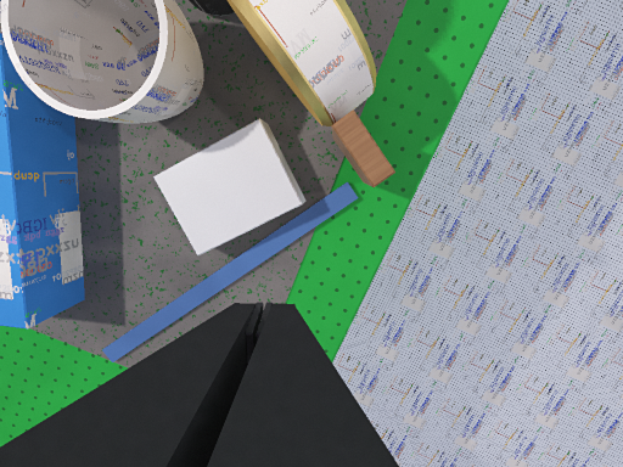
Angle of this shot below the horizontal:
78 degrees
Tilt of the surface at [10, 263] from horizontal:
0 degrees
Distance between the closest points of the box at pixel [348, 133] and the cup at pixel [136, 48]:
80 mm
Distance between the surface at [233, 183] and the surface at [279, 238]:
51 mm
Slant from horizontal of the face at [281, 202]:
0 degrees
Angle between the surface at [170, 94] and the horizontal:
86 degrees
